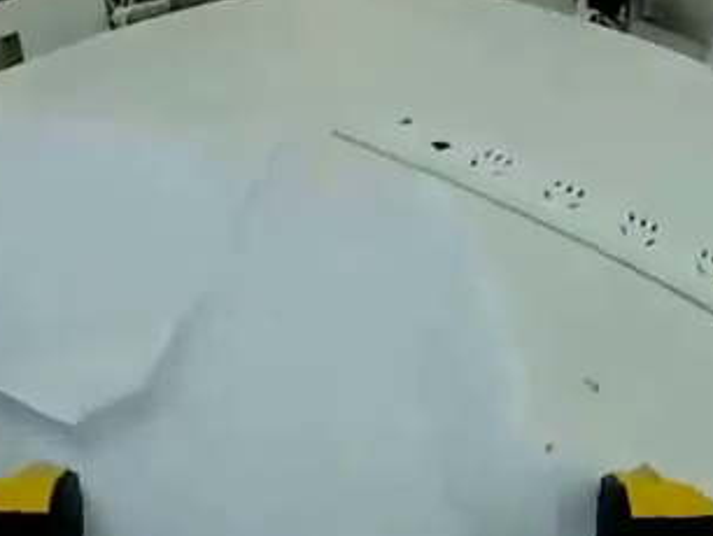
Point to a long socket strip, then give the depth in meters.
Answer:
[618,231], 0.206 meters

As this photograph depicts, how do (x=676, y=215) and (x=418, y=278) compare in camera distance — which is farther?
(x=676, y=215)

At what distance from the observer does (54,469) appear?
0.302ft

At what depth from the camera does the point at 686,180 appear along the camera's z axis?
25.2 cm

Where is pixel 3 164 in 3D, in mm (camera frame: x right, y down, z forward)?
(-226, -66, 251)

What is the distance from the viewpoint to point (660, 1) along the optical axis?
1574mm

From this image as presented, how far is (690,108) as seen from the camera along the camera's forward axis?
14.46 inches

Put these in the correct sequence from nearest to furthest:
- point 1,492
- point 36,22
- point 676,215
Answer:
point 1,492
point 676,215
point 36,22

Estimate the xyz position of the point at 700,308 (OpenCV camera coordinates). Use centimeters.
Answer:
(14.3, 1.7, 16.8)

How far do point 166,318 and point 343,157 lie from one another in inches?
5.14

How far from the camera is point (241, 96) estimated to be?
316 millimetres

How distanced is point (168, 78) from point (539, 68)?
32.2 centimetres

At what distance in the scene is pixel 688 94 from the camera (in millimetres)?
402

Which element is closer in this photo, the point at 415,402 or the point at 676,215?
the point at 415,402

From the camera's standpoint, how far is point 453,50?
42.5cm

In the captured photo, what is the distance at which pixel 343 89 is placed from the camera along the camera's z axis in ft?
1.07

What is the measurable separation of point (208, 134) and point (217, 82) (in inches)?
3.80

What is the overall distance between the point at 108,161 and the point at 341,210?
0.14 m
